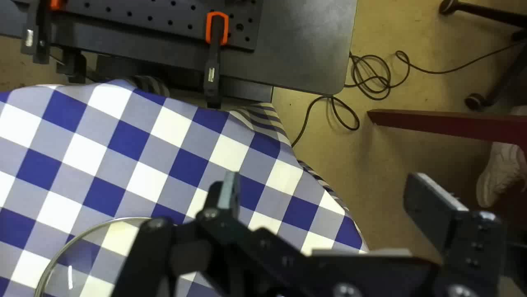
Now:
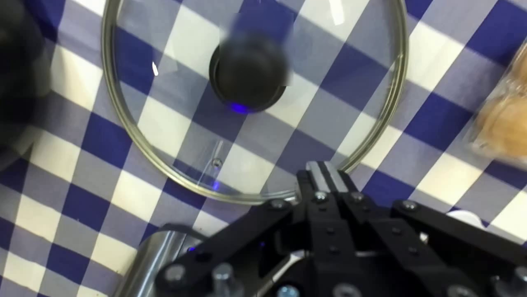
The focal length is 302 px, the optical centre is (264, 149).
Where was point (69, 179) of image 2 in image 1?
out of view
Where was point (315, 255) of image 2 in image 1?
on the gripper
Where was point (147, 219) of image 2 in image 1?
out of view
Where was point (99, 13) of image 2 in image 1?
[34, 284]
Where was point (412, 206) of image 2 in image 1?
on the gripper
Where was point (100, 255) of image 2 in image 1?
out of view
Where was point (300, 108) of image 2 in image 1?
out of view
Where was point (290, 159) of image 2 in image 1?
out of view
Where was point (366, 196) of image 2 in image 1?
on the gripper
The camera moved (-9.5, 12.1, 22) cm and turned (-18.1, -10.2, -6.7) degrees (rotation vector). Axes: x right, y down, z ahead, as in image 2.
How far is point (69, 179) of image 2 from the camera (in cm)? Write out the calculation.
Same point in image 1: out of view, so can't triangulate
Depth by eye: about 31.2 cm
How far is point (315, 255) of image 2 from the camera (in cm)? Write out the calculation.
Same point in image 1: it moves with the camera, so can't triangulate
Depth by eye: about 8.8 cm
